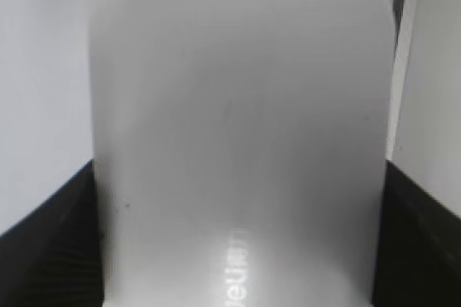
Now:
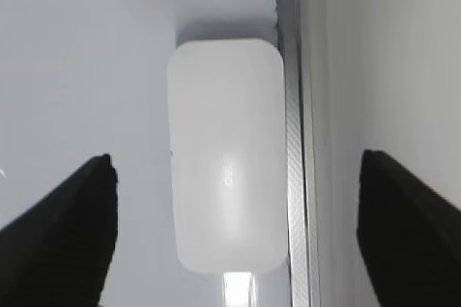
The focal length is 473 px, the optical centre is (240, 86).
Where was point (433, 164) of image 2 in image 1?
out of view
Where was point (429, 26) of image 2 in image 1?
out of view
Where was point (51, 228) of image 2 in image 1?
on the gripper
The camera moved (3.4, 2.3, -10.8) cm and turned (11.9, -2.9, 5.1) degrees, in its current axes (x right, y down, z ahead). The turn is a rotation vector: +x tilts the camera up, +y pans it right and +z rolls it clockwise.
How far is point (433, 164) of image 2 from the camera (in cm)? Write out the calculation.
In image 1: out of view, so can't triangulate
Depth by eye ≈ 28.5 cm
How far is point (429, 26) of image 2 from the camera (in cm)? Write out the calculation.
In image 1: out of view, so can't triangulate
Depth by eye ≈ 27.4 cm
